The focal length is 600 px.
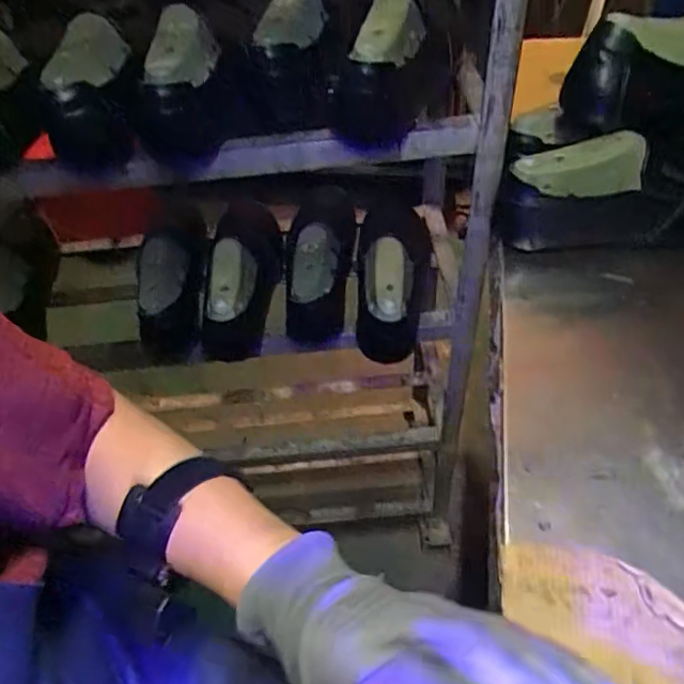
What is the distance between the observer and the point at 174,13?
515 mm

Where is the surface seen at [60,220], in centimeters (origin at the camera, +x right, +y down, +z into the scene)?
(-41.8, -18.0, 88.6)

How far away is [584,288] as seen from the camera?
0.606 meters

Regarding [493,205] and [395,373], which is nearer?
[493,205]

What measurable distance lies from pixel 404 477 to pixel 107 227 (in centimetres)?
71.8

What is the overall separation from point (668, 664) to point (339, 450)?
1.958 feet

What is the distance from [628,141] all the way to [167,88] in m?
0.403

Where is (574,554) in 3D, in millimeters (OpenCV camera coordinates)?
(145, 133, 373)

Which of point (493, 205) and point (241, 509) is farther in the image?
point (493, 205)

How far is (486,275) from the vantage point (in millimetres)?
671

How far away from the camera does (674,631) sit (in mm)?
339

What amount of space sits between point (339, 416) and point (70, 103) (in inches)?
31.97

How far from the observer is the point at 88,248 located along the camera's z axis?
87.1 cm

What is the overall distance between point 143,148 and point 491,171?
0.320 meters

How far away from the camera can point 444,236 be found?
823mm

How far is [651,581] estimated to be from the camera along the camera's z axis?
35.8 cm

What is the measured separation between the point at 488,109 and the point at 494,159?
4.7 cm

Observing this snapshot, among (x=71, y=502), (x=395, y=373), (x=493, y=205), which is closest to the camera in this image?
(x=71, y=502)

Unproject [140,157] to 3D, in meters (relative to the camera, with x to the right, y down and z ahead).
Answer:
(-0.175, -0.160, 0.517)

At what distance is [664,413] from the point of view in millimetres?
446

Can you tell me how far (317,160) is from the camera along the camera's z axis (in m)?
0.540

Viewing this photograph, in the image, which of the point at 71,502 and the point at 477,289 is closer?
the point at 71,502

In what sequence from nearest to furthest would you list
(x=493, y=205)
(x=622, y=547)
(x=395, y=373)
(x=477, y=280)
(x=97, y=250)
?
1. (x=622, y=547)
2. (x=493, y=205)
3. (x=477, y=280)
4. (x=97, y=250)
5. (x=395, y=373)
